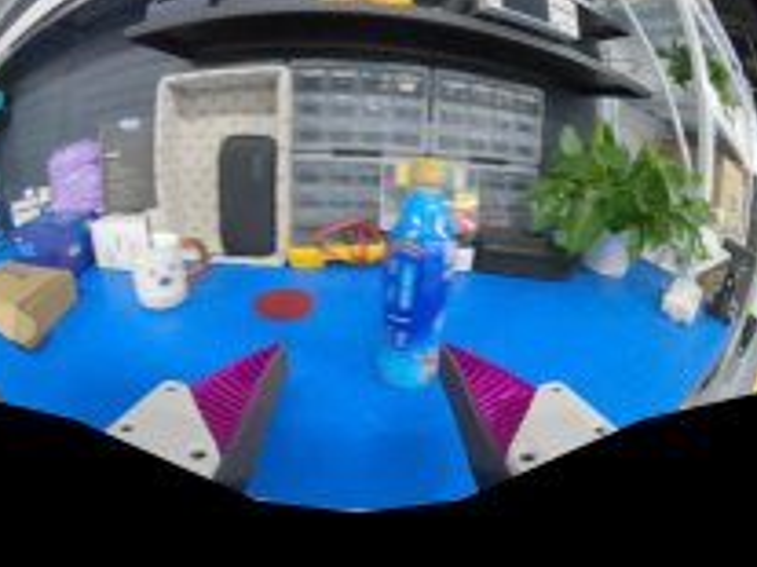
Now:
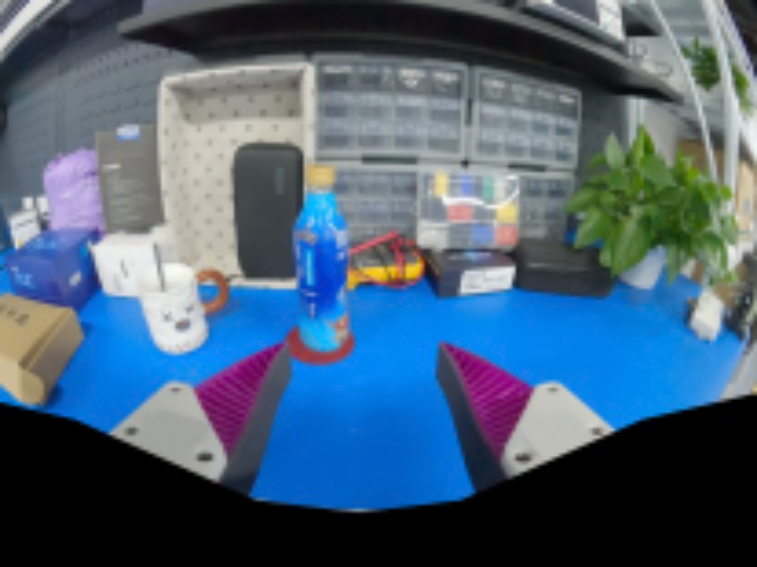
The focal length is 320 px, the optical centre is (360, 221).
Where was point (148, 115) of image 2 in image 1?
[146, 112]
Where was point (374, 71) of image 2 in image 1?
[344, 74]
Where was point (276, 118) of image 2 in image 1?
[257, 115]
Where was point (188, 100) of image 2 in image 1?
[182, 98]
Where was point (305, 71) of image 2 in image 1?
[280, 73]
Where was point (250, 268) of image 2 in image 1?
[231, 247]
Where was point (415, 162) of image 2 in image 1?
[380, 155]
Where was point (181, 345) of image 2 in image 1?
[162, 301]
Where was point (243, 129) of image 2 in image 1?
[228, 124]
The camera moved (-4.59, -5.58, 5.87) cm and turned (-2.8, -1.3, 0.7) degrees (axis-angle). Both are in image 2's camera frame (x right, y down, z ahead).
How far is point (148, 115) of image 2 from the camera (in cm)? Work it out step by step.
Match in image 1: (146, 112)
Lens distortion: too large to triangulate
Depth ≈ 64.7 cm
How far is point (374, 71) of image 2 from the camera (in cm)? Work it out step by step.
Match in image 1: (344, 74)
Lens distortion: too large to triangulate
Depth ≈ 50.5 cm
